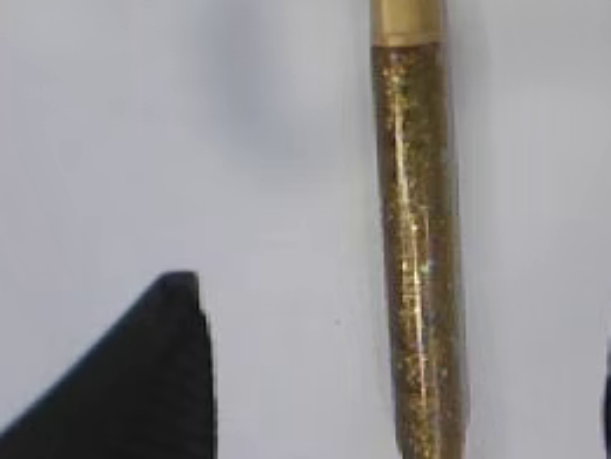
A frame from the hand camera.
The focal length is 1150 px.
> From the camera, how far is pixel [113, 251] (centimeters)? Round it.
That's 25 centimeters.
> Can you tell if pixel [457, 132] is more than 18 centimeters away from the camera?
yes
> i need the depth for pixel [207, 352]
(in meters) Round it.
Estimated at 0.12 meters.
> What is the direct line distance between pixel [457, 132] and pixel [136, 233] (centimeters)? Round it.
Around 7 centimeters, point to point.
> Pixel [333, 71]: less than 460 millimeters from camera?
yes
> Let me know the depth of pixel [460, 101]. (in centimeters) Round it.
It's roughly 23 centimeters from the lens.
